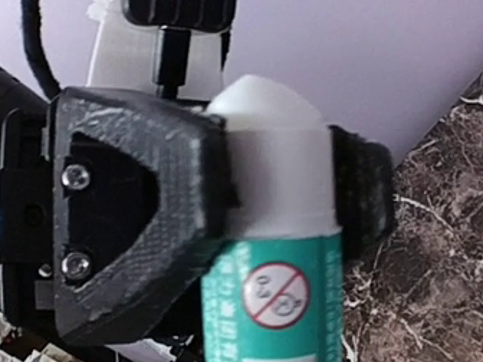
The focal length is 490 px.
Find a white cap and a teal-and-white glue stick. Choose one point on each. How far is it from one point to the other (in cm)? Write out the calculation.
White cap: at (278, 132), depth ≈ 7.2 cm
Teal-and-white glue stick: at (275, 283), depth ≈ 6.9 cm
Gap in the image plane ≈ 2.2 cm
Depth gap = 7.2 - 6.9 = 0.3 cm
Distance = √(gap in the image plane² + depth gap²) = √(2.2² + 0.3²) = 2.2 cm
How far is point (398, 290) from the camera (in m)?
0.497
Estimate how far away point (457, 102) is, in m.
0.629
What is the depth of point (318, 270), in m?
0.070
